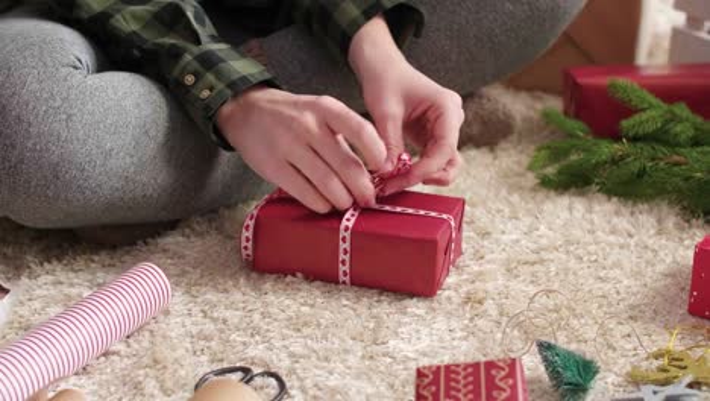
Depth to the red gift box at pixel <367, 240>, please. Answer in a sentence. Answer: It's roughly 1.39 meters from the lens.
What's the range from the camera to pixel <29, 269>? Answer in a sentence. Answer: Its depth is about 1.46 meters.
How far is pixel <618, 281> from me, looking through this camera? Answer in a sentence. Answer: That's 1.42 meters.
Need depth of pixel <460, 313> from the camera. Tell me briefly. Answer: Roughly 1.37 meters.
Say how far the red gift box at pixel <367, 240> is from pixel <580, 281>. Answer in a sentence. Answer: They're about 0.20 meters apart.
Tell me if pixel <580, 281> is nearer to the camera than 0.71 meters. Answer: no
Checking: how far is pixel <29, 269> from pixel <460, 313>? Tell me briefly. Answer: Around 0.42 meters.
